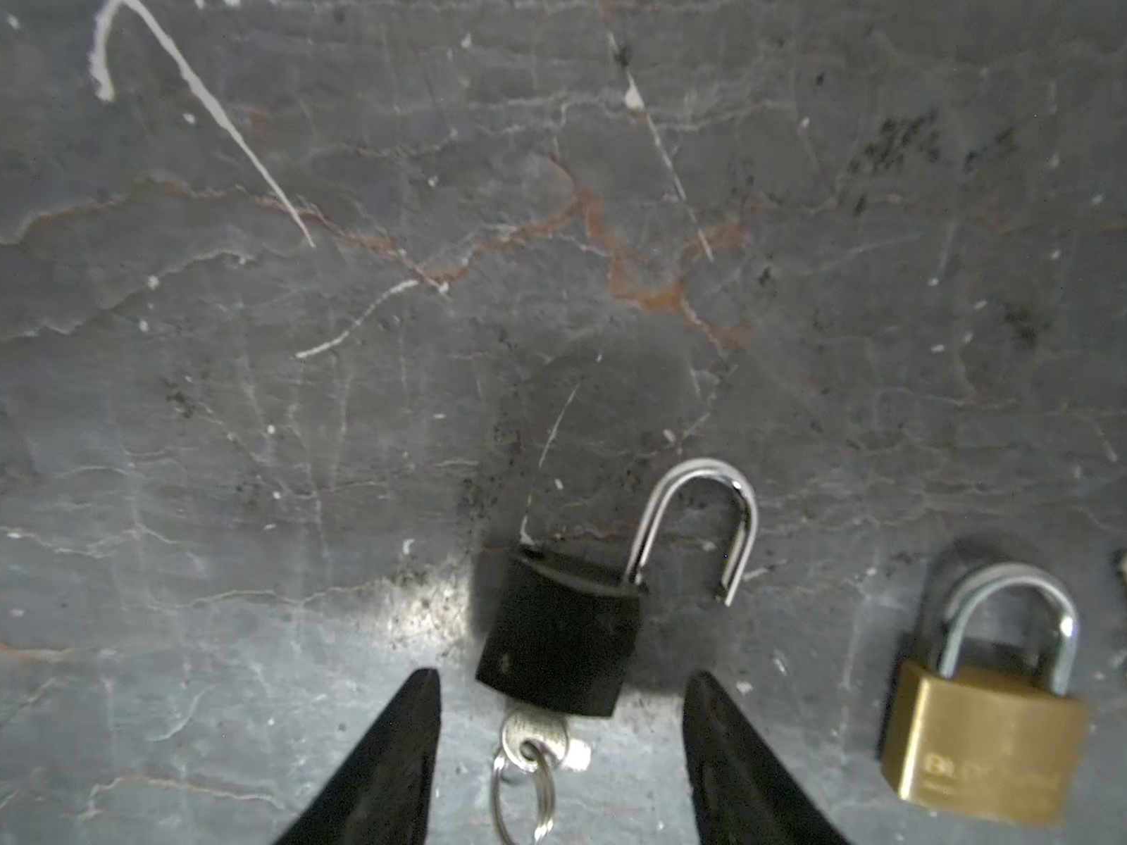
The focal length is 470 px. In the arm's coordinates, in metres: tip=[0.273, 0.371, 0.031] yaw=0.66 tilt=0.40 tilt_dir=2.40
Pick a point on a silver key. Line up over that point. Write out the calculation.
Silver key: pixel (535, 734)
Going straight down, the gripper lands at: (559, 680)
Offset right in the image ≈ -0.006 m
Offset up in the image ≈ -0.019 m
Image right, in the arm's axes = (cos(yaw), sin(yaw)) = (cos(0.66), sin(0.66)) = (0.790, 0.613)
Image up, in the arm's axes = (-sin(yaw), cos(yaw)) = (-0.613, 0.790)
Move = offset right × image right + offset up × image up = -0.006 × (0.790, 0.613) + (-0.019) × (-0.613, 0.790) = (0.007, -0.019) m
Target = tip + move = (0.273, 0.371) + (0.007, -0.019) = (0.280, 0.352) m
Distance to move = √(0.007² + (-0.019)²) = 0.02025 m
Lined up already (within 0.02 m)? 0.02025 ≥ 0.02, so no
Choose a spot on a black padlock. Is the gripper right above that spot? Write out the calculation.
Black padlock: pixel (556, 643)
Going straight down, the gripper lands at: (559, 680)
Offset right in the image ≈ 0.000 m
Offset up in the image ≈ 0.008 m
Image right, in the arm's axes = (cos(yaw), sin(yaw)) = (cos(0.66), sin(0.66)) = (0.790, 0.613)
Image up, in the arm's axes = (-sin(yaw), cos(yaw)) = (-0.613, 0.790)
Move = offset right × image right + offset up × image up = 0.000 × (0.790, 0.613) + 0.008 × (-0.613, 0.790) = (-0.005, 0.006) m
Target = tip + move = (0.273, 0.371) + (-0.005, 0.006) = (0.268, 0.377) m
Distance to move = √((-0.005)² + 0.006²) = 0.008 m
Lined up (within 0.02 m)? 0.008 < 0.02, so yes
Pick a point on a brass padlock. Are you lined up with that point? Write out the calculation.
Brass padlock: pixel (985, 738)
Going straight down, the gripper lands at: (559, 680)
Offset right in the image ≈ 0.090 m
Offset up in the image ≈ -0.013 m
Image right, in the arm's axes = (cos(yaw), sin(yaw)) = (cos(0.66), sin(0.66)) = (0.790, 0.613)
Image up, in the arm's axes = (-sin(yaw), cos(yaw)) = (-0.613, 0.790)
Move = offset right × image right + offset up × image up = 0.090 × (0.790, 0.613) + (-0.013) × (-0.613, 0.790) = (0.079, 0.045) m
Target = tip + move = (0.273, 0.371) + (0.079, 0.045) = (0.352, 0.416) m
Distance to move = √(0.079² + 0.045²) = 0.091 m
Lined up (within 0.02 m)? 0.091 ≥ 0.02, so no
